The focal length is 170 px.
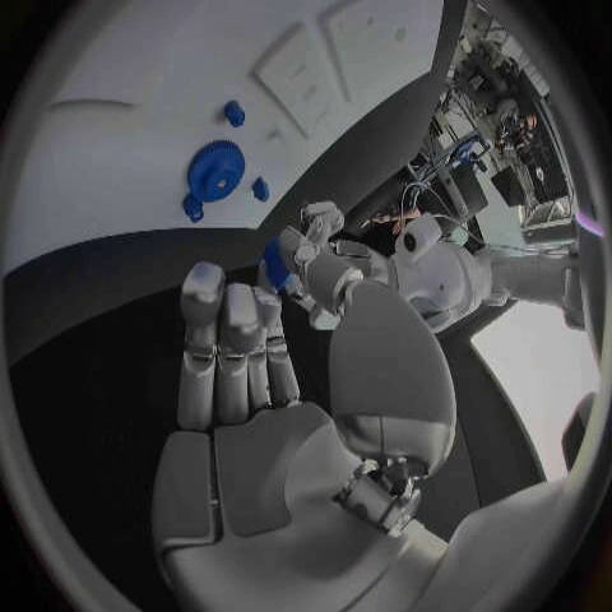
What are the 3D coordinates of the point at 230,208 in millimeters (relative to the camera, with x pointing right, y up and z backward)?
(-100, 109, -215)

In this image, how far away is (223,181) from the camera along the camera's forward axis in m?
0.145

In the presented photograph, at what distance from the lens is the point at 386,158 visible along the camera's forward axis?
36.5cm

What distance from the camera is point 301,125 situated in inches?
6.00

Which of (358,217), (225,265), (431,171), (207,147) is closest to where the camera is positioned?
(207,147)

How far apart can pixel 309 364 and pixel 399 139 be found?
918 millimetres

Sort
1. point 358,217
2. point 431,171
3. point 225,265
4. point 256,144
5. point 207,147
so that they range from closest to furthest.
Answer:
point 207,147 < point 256,144 < point 225,265 < point 431,171 < point 358,217

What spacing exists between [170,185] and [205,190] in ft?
0.120

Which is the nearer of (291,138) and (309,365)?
(291,138)

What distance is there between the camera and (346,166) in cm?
31.0

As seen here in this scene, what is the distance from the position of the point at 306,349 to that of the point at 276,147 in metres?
0.921

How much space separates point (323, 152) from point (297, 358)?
32.02 inches

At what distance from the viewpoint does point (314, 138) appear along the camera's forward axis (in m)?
0.187

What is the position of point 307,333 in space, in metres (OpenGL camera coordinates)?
(0.042, -0.144, -1.092)

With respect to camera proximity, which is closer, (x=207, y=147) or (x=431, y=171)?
(x=207, y=147)

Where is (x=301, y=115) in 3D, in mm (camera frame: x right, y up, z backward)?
(0, 160, -139)

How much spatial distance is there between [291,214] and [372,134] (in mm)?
219

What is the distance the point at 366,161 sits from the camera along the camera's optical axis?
0.329m

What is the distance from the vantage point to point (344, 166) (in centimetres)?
30.7

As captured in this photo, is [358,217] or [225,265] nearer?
[225,265]

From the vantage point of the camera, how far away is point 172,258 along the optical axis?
0.217 m

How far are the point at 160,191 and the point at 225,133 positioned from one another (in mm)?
75

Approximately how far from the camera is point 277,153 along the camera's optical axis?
18.0cm
